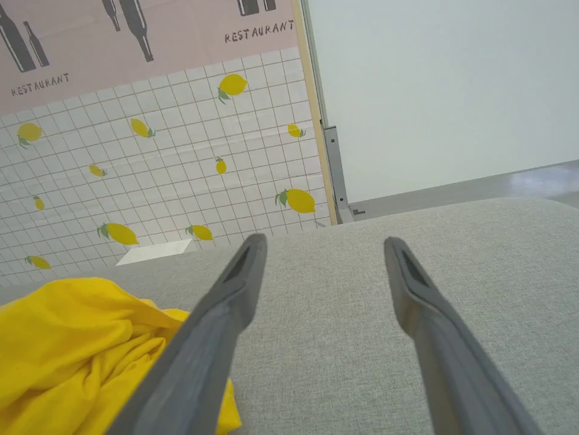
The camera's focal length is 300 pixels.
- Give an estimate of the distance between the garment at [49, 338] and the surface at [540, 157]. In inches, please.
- ~52.8 inches.
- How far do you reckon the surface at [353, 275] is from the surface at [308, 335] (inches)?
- ~3.3 inches.
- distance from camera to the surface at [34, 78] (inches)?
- ~30.9 inches.
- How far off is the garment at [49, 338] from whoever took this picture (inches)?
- ~8.2 inches.
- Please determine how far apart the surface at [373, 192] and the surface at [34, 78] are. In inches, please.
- ~40.5 inches.
